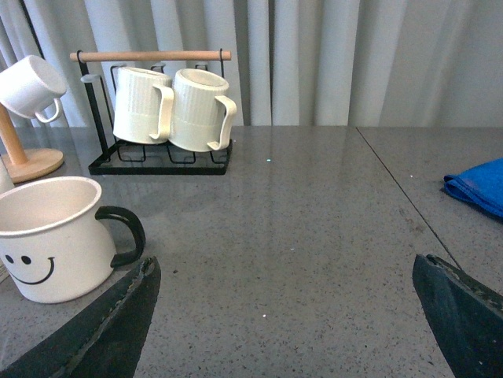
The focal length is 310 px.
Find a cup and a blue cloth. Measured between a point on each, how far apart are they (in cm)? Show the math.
Cup: pixel (55, 237), depth ≈ 25.0 cm
Blue cloth: pixel (479, 188), depth ≈ 40.6 cm
Difference across the image ≈ 45.8 cm
Depth difference = 40.6 - 25.0 = 15.6 cm
Straight-line distance = sqrt(difference across the image^2 + depth difference^2) = sqrt(45.8^2 + 15.6^2) = 48.4 cm
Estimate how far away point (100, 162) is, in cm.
54.1
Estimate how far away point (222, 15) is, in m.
0.606
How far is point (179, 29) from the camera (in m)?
0.623
